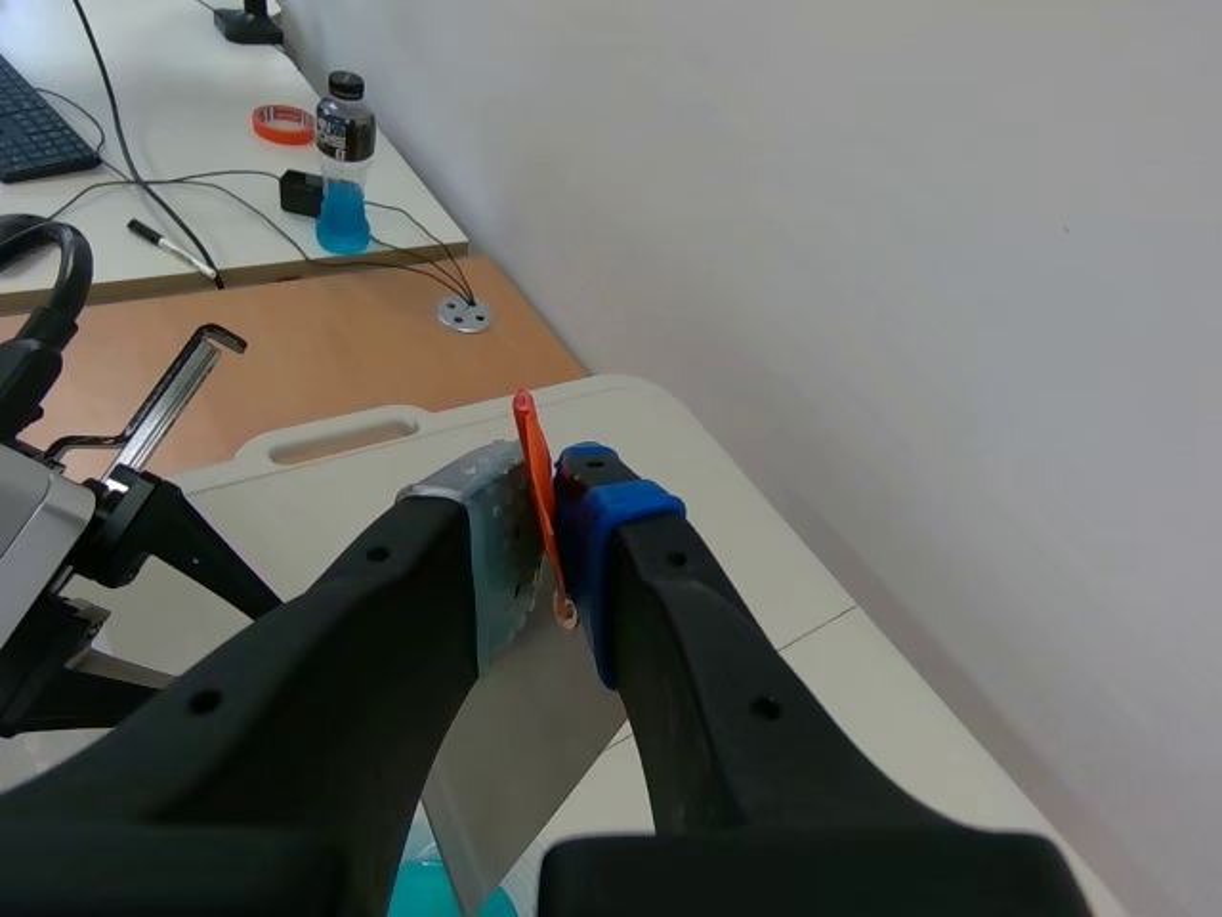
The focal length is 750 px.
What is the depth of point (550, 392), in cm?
59.1
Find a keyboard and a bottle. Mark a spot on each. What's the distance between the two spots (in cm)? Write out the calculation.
Keyboard: pixel (41, 148), depth ≈ 91.3 cm
Bottle: pixel (346, 128), depth ≈ 85.2 cm
Gap across the image ≈ 40.3 cm
Depth gap = 91.3 − 85.2 = 6.1 cm
Total distance = √(gap across the image² + depth gap²) = √(40.3² + 6.1²) = 40.8 cm
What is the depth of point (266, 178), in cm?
102.5
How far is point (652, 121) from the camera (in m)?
0.76
